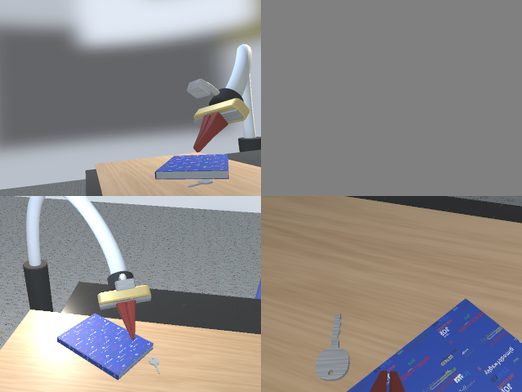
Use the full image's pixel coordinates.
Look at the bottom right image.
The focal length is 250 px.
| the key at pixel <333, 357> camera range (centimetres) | 18.3 |
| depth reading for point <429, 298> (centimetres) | 21.0 |
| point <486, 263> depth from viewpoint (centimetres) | 22.6 |
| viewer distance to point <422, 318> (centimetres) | 19.9 |
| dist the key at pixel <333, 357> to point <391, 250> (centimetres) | 11.7 |
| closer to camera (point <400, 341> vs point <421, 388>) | point <421, 388> |
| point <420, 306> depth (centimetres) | 20.6 |
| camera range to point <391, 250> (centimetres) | 24.8 |
